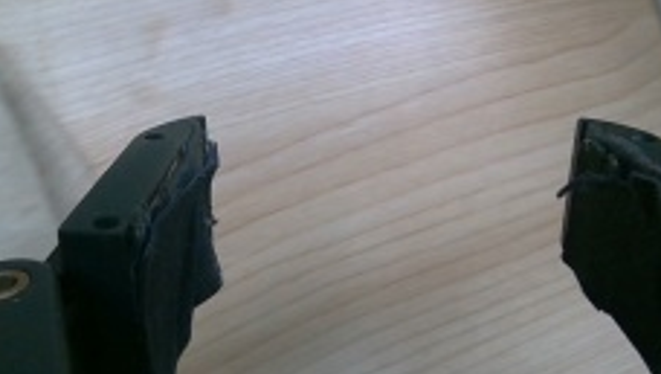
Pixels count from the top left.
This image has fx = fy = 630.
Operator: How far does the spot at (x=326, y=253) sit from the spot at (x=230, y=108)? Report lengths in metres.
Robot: 0.047 m
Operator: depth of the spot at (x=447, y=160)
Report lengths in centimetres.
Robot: 18.3 cm
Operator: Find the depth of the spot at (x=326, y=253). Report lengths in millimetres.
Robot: 173 mm
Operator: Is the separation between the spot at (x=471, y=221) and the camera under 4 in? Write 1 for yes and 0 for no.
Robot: 0
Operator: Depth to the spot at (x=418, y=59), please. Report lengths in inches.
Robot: 7.1 in
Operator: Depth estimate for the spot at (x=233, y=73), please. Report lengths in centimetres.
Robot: 16.8 cm
